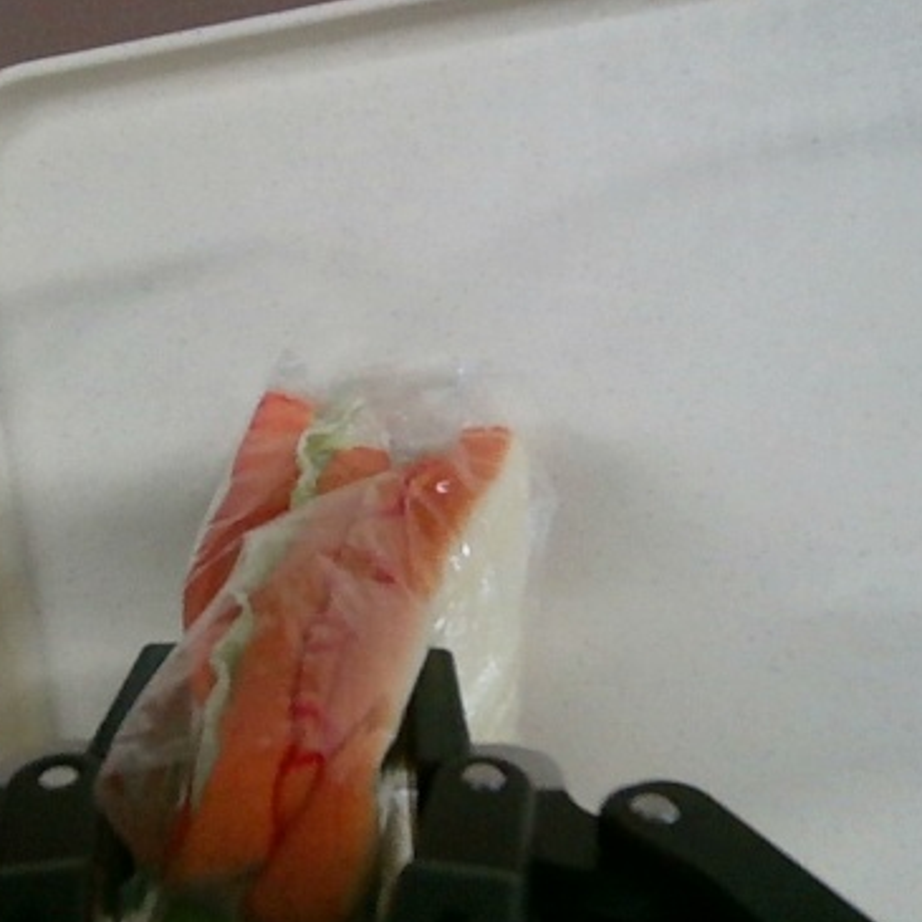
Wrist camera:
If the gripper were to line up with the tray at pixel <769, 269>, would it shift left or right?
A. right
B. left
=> A. right
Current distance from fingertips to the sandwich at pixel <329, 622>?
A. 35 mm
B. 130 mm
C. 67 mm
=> A. 35 mm
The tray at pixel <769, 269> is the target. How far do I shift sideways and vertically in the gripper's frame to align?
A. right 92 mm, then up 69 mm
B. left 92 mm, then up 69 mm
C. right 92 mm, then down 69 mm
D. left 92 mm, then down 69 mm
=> A. right 92 mm, then up 69 mm
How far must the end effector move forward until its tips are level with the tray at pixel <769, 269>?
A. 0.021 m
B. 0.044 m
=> B. 0.044 m
